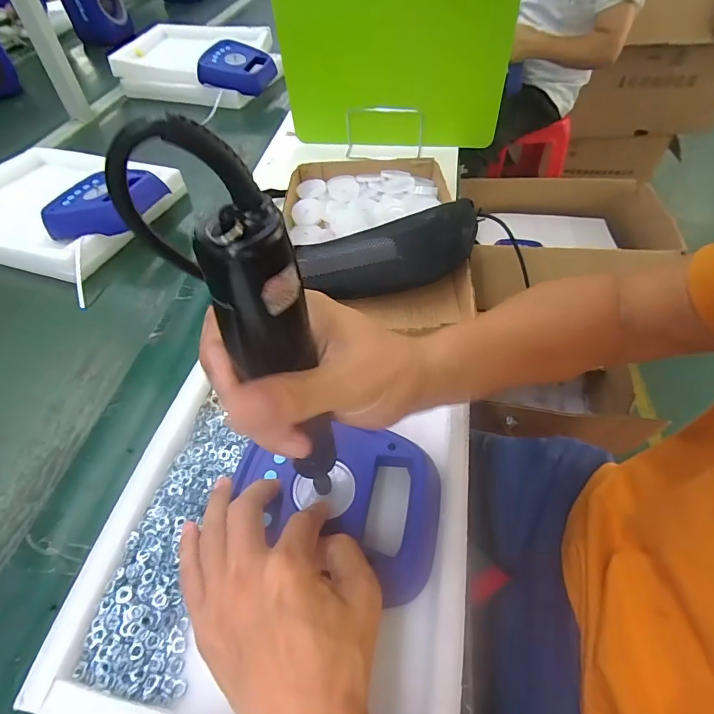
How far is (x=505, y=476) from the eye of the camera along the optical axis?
586mm

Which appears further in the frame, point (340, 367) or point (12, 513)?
point (12, 513)

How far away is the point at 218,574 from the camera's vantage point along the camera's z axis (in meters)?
0.258

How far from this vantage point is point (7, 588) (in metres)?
0.362

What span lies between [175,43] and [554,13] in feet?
3.434

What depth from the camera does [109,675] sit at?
0.964 feet

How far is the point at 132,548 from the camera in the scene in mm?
343

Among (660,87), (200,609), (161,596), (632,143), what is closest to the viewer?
(200,609)

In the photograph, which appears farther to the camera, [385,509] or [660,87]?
[660,87]

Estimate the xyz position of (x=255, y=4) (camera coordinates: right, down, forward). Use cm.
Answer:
(-30.0, -104.3, 122.5)

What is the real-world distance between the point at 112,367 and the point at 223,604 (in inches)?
15.49

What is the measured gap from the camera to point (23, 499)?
420 millimetres

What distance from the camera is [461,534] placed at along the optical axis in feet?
1.151

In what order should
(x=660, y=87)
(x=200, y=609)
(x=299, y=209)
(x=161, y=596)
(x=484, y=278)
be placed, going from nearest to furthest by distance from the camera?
(x=200, y=609) → (x=161, y=596) → (x=299, y=209) → (x=484, y=278) → (x=660, y=87)

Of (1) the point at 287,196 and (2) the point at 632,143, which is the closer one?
(1) the point at 287,196

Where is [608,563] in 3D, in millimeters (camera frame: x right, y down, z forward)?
(248, 204, 408)

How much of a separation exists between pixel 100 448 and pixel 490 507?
0.495 m

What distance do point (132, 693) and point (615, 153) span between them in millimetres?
2195

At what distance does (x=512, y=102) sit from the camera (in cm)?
128.0

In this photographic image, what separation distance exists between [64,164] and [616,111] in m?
1.833

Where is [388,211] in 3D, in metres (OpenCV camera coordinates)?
(0.049, -0.229, 0.651)

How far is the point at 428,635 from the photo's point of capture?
1.032 ft

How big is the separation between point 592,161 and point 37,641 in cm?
218.3
